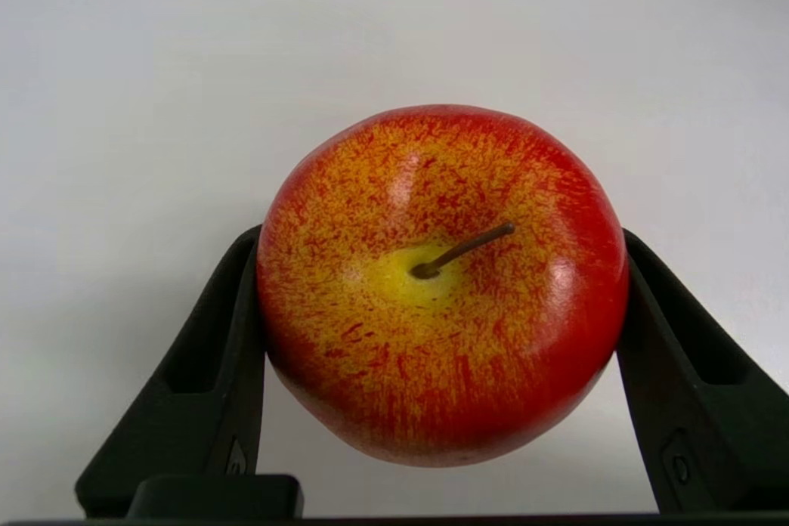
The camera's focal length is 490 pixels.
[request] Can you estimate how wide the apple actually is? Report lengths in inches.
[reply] 2.7 inches
